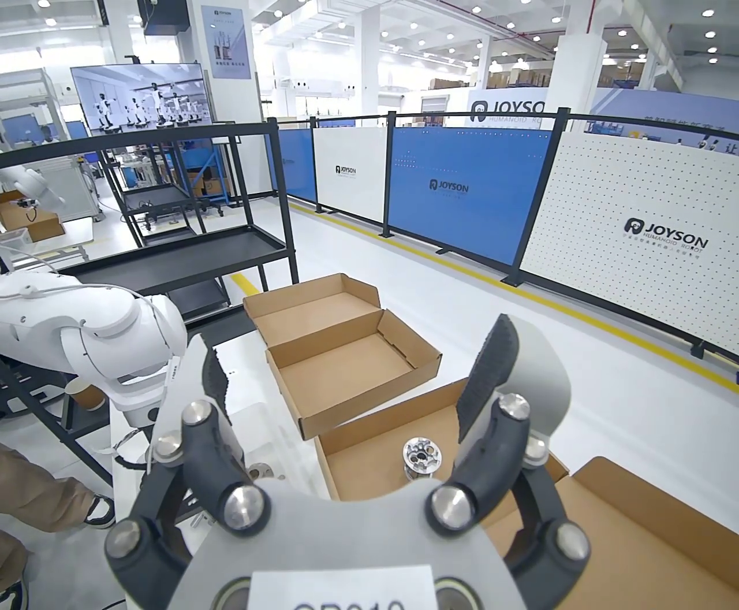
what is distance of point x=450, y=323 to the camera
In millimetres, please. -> About 1445mm
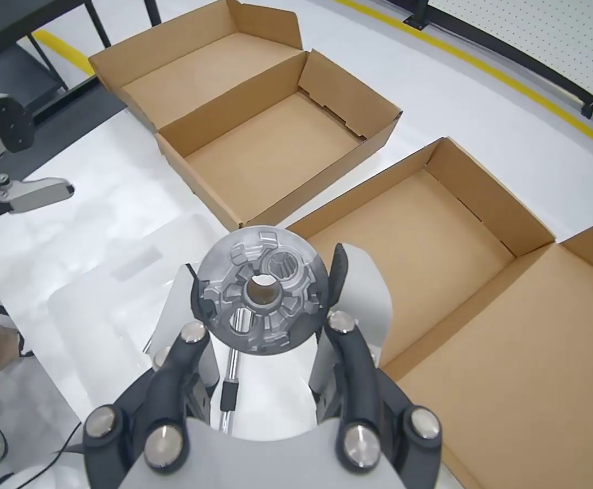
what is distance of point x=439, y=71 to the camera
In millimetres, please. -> About 1229mm
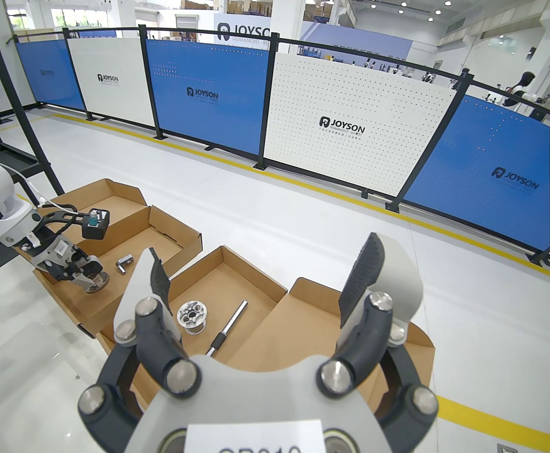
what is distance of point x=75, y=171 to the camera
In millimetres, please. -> About 1495mm
